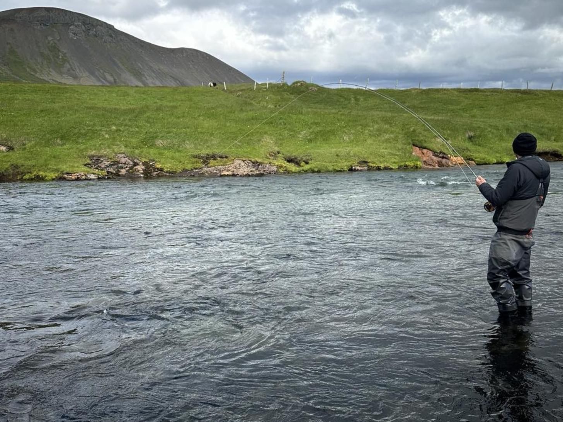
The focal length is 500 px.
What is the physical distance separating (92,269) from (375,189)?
70.5ft

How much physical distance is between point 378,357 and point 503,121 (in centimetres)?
6861

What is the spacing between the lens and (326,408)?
669 cm

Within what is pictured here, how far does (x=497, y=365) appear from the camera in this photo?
7739 mm

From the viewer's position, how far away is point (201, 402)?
682 cm

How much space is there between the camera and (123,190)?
32719mm

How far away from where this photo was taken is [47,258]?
49.1 ft

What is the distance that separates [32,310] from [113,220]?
38.5 feet

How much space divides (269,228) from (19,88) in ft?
208

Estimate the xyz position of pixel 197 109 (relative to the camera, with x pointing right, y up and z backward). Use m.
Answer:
(-10.62, 12.82, -62.84)

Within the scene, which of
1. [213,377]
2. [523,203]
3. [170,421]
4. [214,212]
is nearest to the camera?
[170,421]

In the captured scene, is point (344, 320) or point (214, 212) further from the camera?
point (214, 212)

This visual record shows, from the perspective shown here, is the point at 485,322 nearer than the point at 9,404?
No

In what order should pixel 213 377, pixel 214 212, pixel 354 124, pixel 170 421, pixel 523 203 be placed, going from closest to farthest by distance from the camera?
pixel 170 421
pixel 213 377
pixel 523 203
pixel 214 212
pixel 354 124

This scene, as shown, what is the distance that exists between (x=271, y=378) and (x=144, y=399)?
1.87 meters

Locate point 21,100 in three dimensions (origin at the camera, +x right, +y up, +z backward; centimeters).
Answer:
(-3204, 1357, -6083)

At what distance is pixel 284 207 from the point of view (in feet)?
81.6

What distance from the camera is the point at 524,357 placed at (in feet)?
26.2

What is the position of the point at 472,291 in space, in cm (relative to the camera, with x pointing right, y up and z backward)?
(436, -183, -1141)

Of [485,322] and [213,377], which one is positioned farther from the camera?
[485,322]

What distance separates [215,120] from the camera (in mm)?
58326

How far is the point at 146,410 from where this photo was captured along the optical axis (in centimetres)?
658

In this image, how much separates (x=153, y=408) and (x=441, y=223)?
52.3 ft
